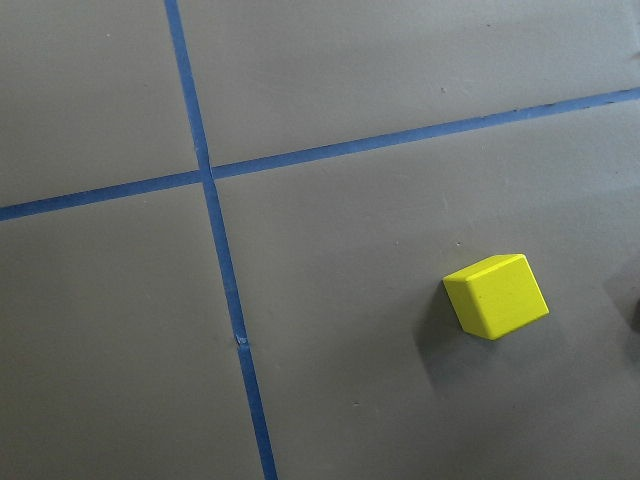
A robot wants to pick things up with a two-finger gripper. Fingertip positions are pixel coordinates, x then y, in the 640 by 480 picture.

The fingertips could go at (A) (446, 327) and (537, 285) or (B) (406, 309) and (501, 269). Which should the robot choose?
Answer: A

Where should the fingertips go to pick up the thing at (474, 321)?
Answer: [[438, 317], [530, 260]]

